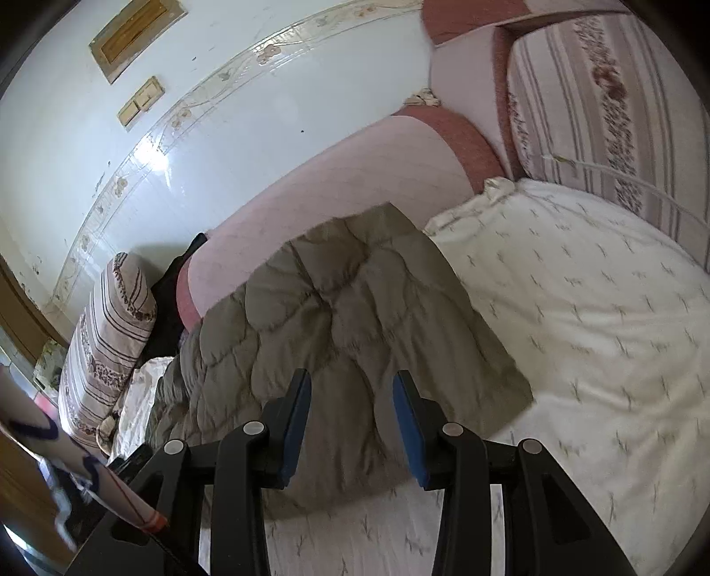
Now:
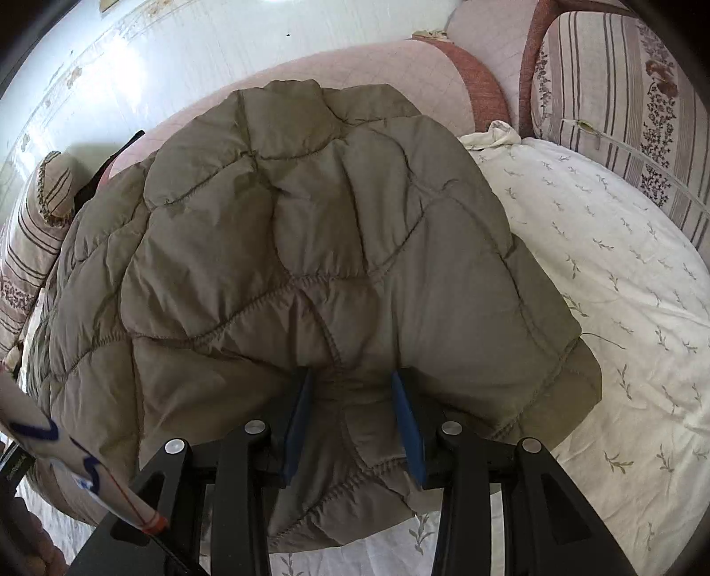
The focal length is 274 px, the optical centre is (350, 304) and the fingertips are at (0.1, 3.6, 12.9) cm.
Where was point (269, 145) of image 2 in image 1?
[325, 285]
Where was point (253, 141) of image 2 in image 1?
[314, 283]
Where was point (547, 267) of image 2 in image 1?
[518, 318]
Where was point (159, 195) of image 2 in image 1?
[262, 323]
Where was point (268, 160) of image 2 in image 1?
[327, 293]
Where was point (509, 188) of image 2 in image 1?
[498, 251]
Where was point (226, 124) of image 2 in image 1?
[292, 272]
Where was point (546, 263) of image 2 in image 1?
[517, 314]
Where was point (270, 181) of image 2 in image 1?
[329, 306]
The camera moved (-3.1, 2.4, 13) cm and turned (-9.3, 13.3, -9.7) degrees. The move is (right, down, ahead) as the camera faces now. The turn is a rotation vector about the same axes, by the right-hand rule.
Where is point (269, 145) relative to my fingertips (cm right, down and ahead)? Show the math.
Same point in image 1: (325, 285)
Lens distortion: too large to triangulate
Depth ≈ 14.5 cm
Right of the camera ≈ -5.1 cm
Down from the camera ≈ -10.1 cm
Offset = (right, down, depth) - fingertips = (-5.1, -10.1, 14.5) - (0.1, 3.6, 12.9) = (-5.2, -13.7, 1.6) cm
Between the fingers? no
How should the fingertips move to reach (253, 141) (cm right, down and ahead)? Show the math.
Same point in image 1: (314, 283)
Lens distortion: too large to triangulate
Depth ≈ 14.4 cm
Right of the camera ≈ -6.2 cm
Down from the camera ≈ -10.5 cm
Offset = (right, down, depth) - fingertips = (-6.2, -10.5, 14.4) - (0.1, 3.6, 12.9) = (-6.3, -14.1, 1.5) cm
Between the fingers? no
